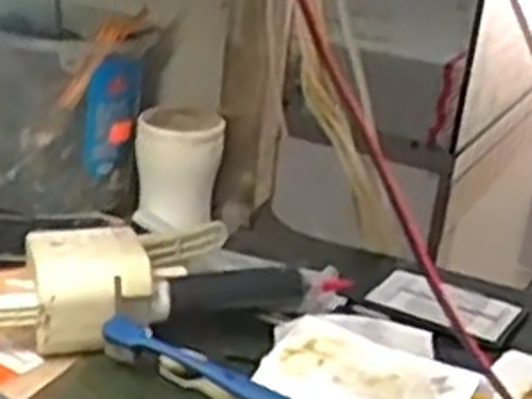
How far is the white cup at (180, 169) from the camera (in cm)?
70.2
